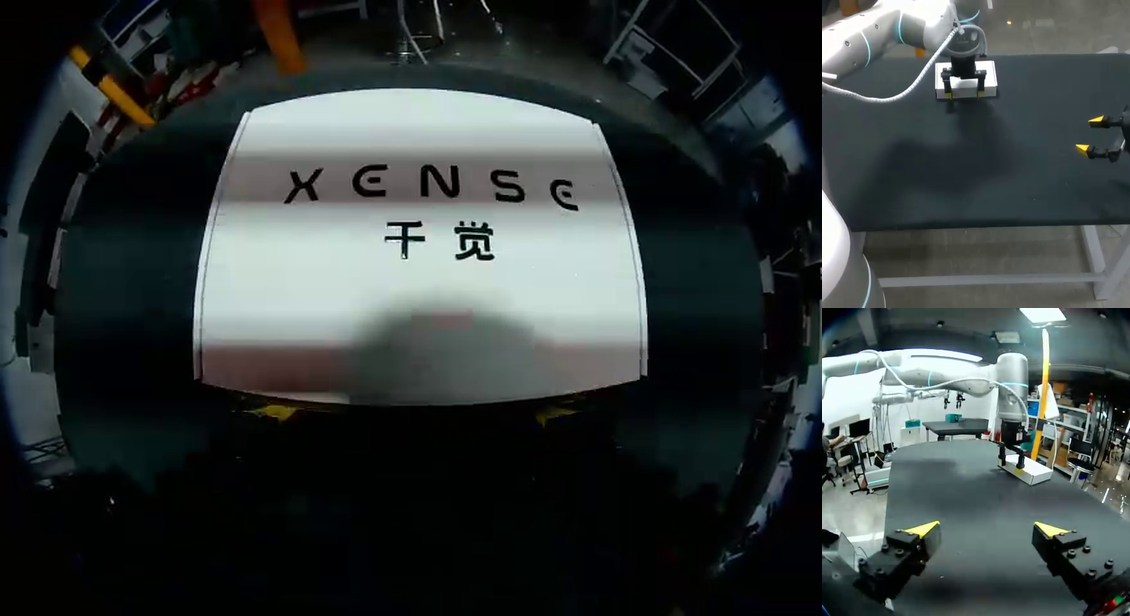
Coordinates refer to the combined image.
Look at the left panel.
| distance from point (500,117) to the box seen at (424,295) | 98 millimetres |
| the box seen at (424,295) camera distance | 92 millimetres |
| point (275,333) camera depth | 90 millimetres |
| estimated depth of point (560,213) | 99 millimetres |
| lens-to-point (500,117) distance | 107 millimetres |
